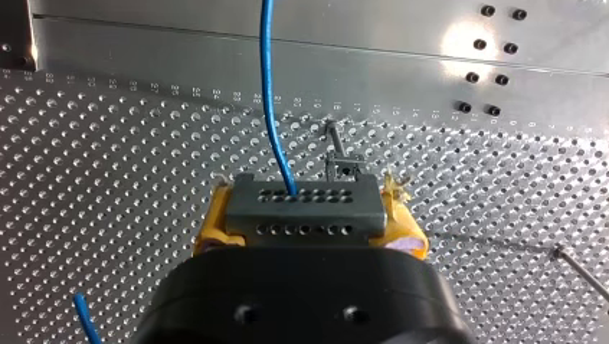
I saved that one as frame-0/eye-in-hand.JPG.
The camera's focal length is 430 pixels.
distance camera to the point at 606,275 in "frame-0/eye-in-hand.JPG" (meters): 0.510
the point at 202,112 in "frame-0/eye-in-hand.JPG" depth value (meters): 0.431
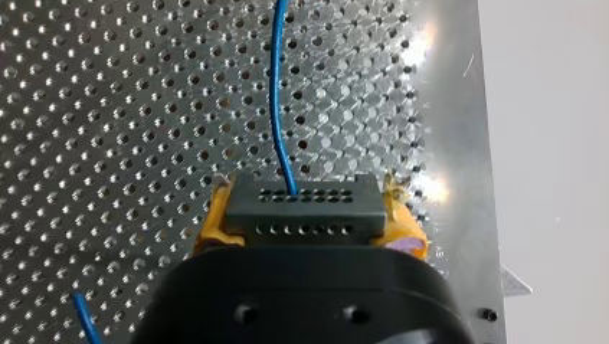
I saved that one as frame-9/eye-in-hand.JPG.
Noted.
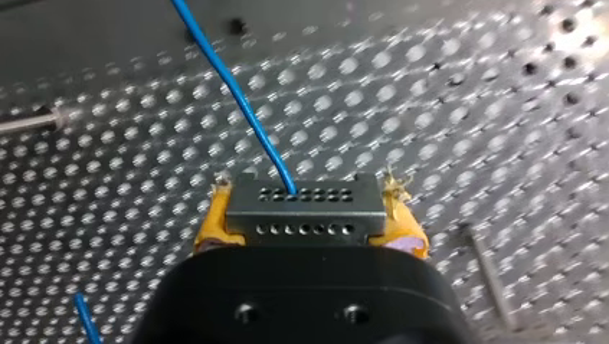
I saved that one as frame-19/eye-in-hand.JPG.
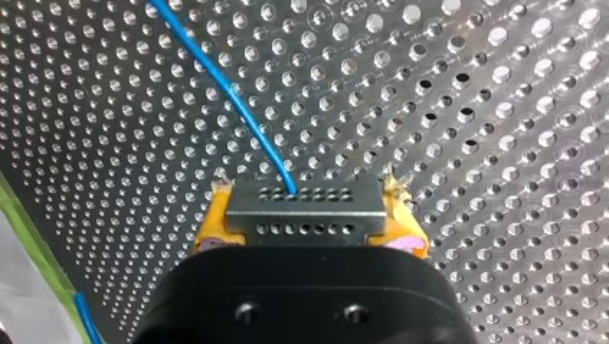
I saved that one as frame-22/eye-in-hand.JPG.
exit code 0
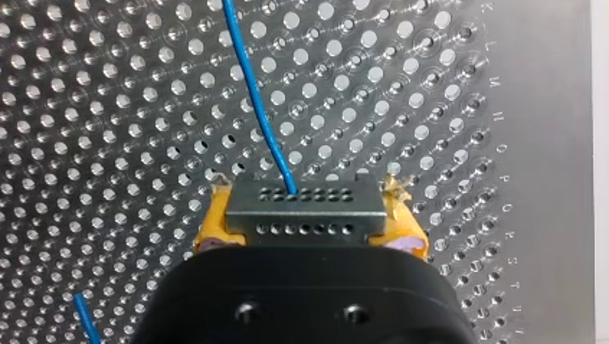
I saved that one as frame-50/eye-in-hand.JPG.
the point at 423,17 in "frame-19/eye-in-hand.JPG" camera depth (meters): 0.249
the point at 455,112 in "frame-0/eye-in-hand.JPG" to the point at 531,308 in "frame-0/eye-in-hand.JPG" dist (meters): 0.274
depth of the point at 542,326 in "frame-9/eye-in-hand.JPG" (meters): 0.392
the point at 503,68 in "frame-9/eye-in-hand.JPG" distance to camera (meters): 0.386
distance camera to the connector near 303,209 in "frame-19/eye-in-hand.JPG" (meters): 0.117
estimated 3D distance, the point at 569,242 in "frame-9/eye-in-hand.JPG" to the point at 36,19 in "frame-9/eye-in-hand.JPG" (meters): 0.494
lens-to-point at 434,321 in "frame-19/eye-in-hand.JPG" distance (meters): 0.071
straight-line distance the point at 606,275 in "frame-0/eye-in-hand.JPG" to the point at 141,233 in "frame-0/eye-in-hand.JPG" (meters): 0.544
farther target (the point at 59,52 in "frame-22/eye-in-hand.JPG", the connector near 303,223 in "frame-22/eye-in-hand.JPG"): point at 59,52 in "frame-22/eye-in-hand.JPG"
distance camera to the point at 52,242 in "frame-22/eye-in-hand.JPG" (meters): 0.472
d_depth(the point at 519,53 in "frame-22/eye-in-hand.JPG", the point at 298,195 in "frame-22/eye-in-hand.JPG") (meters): 0.097
